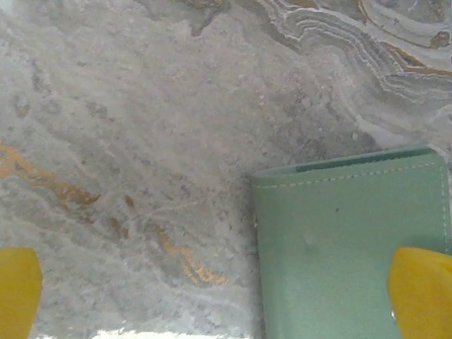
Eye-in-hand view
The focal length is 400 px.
The card holder at (350, 253), left of the hand or right of it?
A) left B) right
B
what's the forward distance to the card holder at (350, 253) from the fingertips along the approach axis
A) 6.4 cm B) 3.3 cm C) 12.4 cm
B
